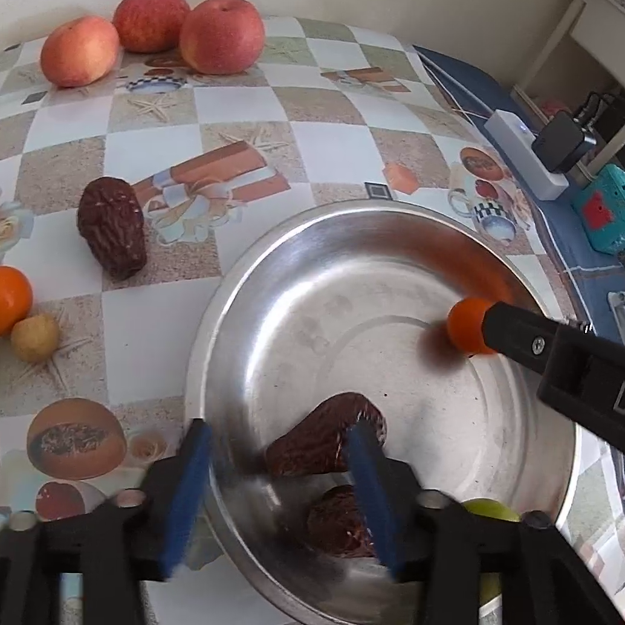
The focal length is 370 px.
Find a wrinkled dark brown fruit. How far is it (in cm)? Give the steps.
Location: (312, 448)
Edges: (280, 476), (375, 406)
Apparent span = sqrt((375 - 280)^2 + (476 - 406)^2) = 118 px
Physical span ≈ 5.2 cm
Depth = focal length * physical span / apparent span = 370 * 5.2 / 118 = 16.3 cm
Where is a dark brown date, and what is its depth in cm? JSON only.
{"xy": [335, 524], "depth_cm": 14.4}
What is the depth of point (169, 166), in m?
0.221
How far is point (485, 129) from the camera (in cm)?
34.7
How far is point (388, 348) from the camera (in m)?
0.207
